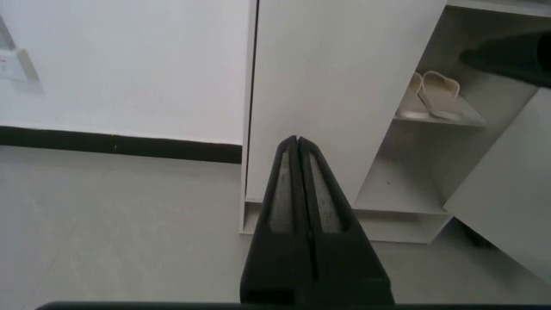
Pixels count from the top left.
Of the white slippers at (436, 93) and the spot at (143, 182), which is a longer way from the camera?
The spot at (143, 182)
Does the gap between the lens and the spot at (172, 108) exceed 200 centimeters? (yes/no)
No
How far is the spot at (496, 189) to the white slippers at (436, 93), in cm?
25.8 centimeters
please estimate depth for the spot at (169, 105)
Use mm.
851 millimeters
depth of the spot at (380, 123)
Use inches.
21.1 inches
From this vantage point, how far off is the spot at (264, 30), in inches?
16.2 inches
